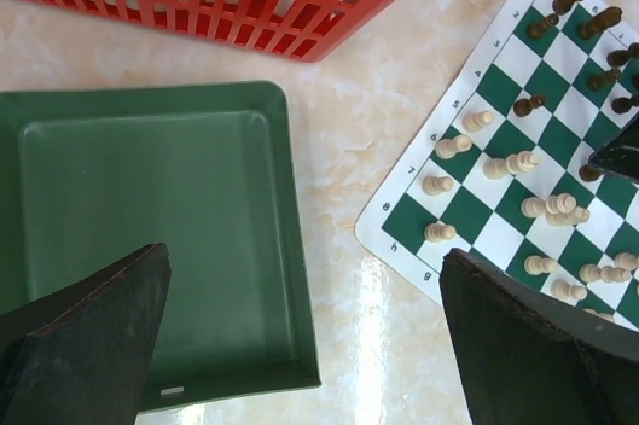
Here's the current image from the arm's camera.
One statement says the dark pawn located at <564, 3> is right of the image centre; another says it is left. Which should be accepted, the first or the second?
A) the second
B) the first
B)
If horizontal pixel positions are counted from the image's left edge, is the dark pawn located at <564, 3>'s value smaller or larger than the gripper's?
A) smaller
B) larger
B)
Which vertical edge of the frame is the closest one to the board located at <511, 67>, right or left?
A) left
B) right
B)
